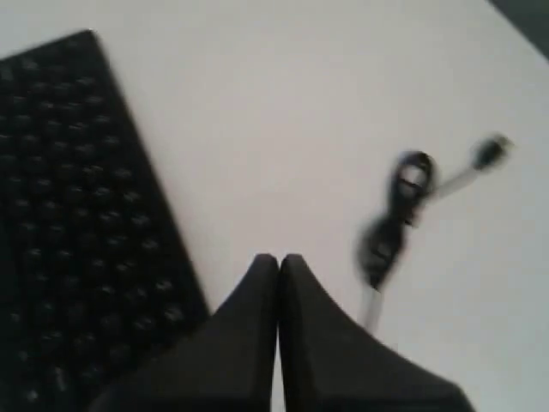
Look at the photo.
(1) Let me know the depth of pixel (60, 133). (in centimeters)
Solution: 32.0 centimeters
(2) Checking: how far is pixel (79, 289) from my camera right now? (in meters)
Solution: 0.277 meters
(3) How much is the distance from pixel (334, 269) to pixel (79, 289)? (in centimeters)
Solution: 17.2 centimeters
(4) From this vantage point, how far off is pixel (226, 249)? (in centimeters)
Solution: 30.5 centimeters
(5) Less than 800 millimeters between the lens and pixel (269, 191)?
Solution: yes
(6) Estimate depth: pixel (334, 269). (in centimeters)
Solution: 30.3 centimeters
